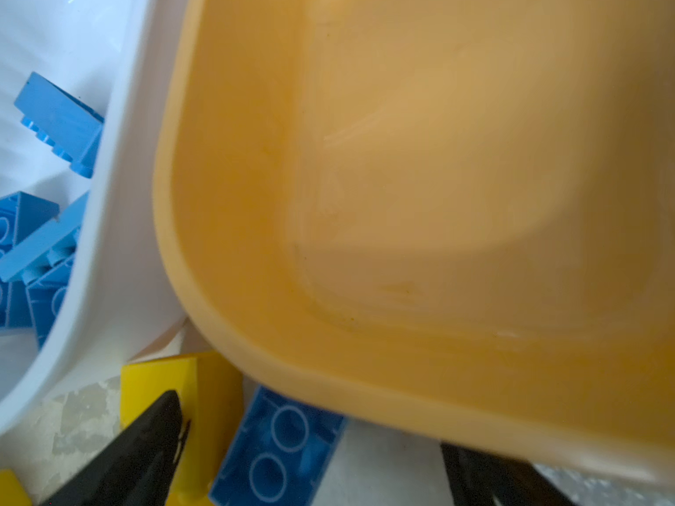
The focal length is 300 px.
1. Say the blue brick at (48, 247) is blown rightward. Does it drift toward the edge or the middle of the image?
A. the middle B. the edge
A
2. If the blue brick at (48, 247) is struck on the side facing toward the blue lego at (285, 442), which way does it get knocked from the camera's view, left or right?
A. right B. left
B
